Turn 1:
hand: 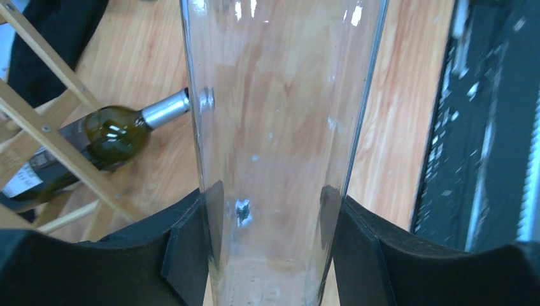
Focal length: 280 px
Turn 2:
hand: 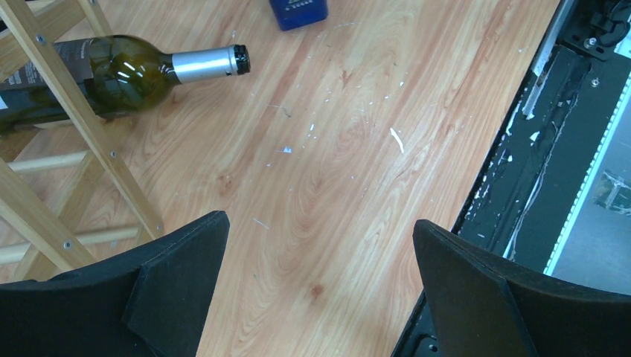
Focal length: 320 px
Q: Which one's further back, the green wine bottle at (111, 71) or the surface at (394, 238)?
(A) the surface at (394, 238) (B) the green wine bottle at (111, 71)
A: (A) the surface at (394, 238)
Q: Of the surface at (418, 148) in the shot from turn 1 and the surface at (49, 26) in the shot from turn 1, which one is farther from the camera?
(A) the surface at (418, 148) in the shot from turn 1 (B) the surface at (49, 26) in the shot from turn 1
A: (B) the surface at (49, 26) in the shot from turn 1
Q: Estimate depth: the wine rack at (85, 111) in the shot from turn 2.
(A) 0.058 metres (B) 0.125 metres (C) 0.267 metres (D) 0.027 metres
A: (C) 0.267 metres
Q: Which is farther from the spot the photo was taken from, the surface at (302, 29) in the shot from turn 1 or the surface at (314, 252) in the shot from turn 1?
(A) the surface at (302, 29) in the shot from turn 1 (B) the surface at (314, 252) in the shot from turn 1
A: (B) the surface at (314, 252) in the shot from turn 1
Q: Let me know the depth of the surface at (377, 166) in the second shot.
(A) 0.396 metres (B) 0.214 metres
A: (A) 0.396 metres
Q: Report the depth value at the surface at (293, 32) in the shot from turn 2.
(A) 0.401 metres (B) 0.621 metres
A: (A) 0.401 metres
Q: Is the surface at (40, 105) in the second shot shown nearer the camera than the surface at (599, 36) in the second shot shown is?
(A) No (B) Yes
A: (B) Yes
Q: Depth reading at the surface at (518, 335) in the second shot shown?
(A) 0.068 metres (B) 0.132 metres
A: (A) 0.068 metres
